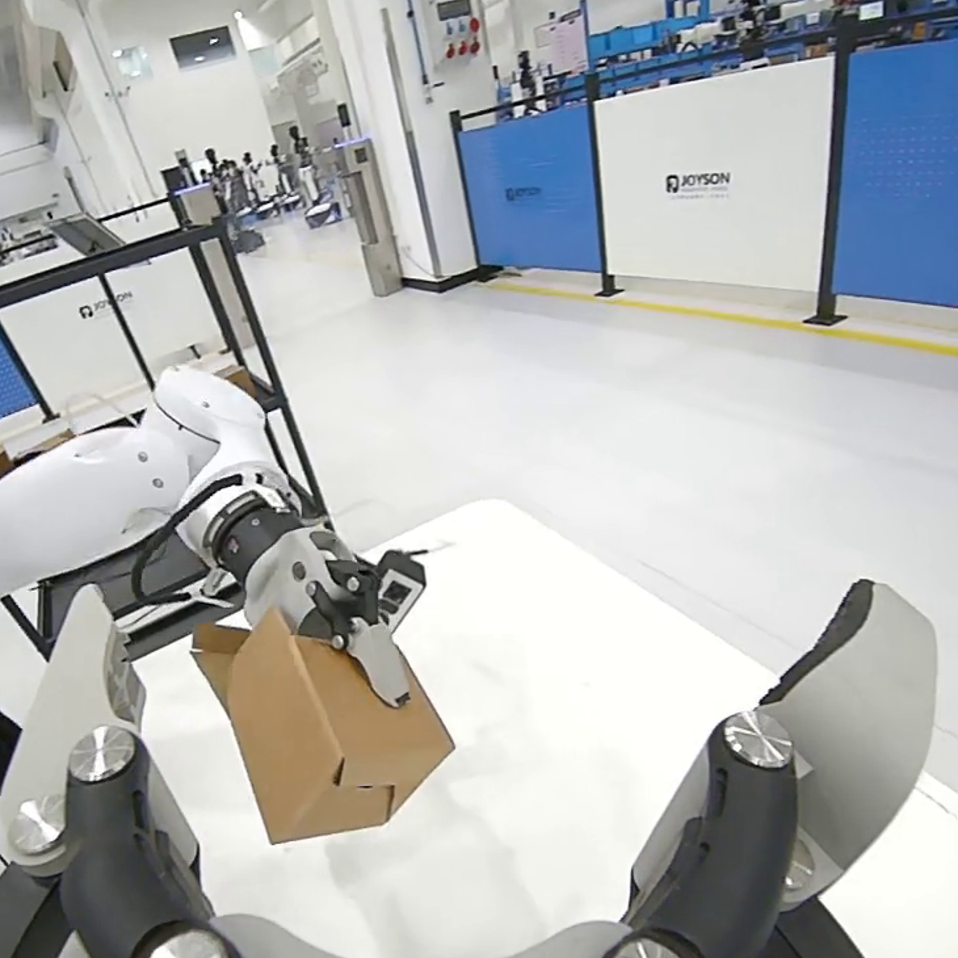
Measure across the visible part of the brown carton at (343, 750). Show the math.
True span ≈ 10.8 cm
Edge pixels: (297, 637), (375, 826)
Span in the image = √((375 − 297)² + (826 − 637)²) = 204 px
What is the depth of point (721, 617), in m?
1.521
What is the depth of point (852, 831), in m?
0.081
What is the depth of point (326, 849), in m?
0.529
